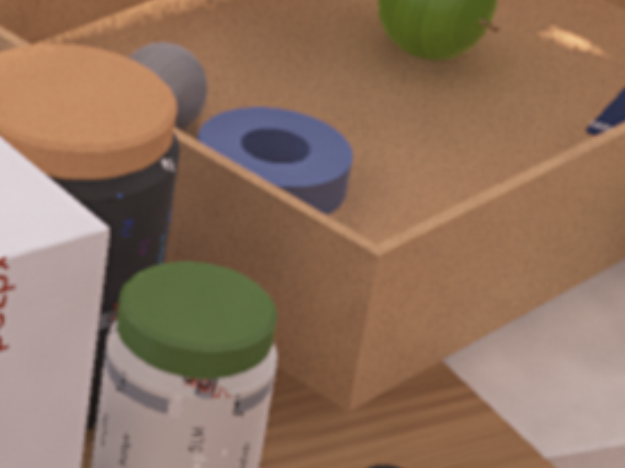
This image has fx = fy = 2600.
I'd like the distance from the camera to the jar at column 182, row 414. ~0.906 metres.
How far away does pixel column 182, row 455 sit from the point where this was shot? ~0.915 metres.
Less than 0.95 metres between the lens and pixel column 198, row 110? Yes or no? No.
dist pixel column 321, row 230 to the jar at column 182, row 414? ~0.147 metres.
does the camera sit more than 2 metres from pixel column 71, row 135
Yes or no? No.
